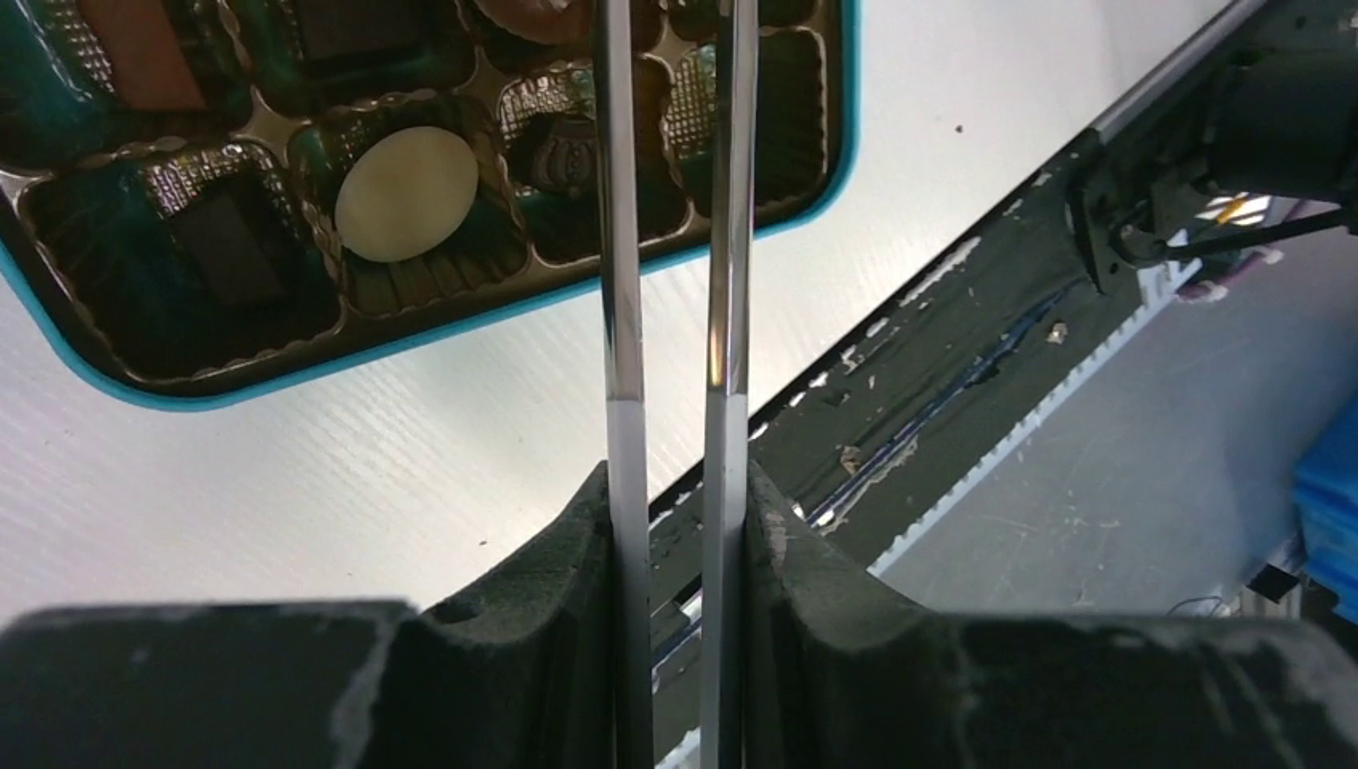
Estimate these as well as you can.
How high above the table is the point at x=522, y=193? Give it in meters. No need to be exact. ~0.05m
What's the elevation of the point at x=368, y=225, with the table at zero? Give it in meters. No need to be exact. ~0.04m
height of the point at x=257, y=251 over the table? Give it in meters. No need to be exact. ~0.04m
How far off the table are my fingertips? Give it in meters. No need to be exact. ~0.10m
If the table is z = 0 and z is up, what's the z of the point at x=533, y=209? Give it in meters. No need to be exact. ~0.05m
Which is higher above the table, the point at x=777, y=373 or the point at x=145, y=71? the point at x=145, y=71
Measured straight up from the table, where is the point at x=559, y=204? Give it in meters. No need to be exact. ~0.05m
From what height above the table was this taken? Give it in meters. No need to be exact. ~0.21m
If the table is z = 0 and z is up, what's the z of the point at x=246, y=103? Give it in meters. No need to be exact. ~0.04m
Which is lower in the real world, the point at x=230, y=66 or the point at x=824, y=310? the point at x=824, y=310
